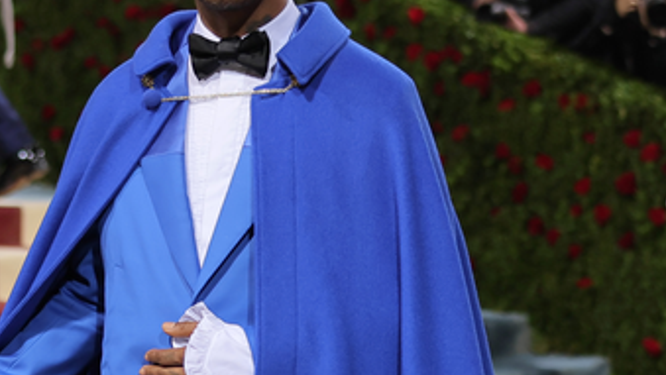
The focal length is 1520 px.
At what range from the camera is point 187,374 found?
6.98 feet

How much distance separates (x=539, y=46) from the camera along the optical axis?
21.7ft

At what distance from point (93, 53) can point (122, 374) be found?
5.64m

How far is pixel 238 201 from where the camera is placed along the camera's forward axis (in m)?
2.24

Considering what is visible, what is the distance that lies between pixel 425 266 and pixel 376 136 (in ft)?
0.67

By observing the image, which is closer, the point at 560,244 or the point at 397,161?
the point at 397,161

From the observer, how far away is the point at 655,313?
6.40 meters

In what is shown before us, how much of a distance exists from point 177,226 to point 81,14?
5.68 metres

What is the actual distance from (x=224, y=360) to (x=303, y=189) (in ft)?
0.90

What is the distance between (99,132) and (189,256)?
0.96 ft

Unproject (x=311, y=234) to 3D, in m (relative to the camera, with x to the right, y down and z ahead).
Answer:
(-0.03, 0.07, 2.19)

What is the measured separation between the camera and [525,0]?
6.94 meters

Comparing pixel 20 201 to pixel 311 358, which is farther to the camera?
pixel 20 201

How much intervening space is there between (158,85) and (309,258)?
42 centimetres

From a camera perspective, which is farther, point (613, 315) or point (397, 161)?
point (613, 315)

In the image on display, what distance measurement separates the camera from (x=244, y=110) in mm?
2326

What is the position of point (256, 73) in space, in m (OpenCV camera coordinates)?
(-0.12, -0.17, 2.32)

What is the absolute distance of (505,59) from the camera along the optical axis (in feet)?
21.7

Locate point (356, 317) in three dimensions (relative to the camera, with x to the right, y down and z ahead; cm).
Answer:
(3, 18, 217)

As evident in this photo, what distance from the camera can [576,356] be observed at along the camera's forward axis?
22.0 ft

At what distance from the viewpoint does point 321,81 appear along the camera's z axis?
230cm
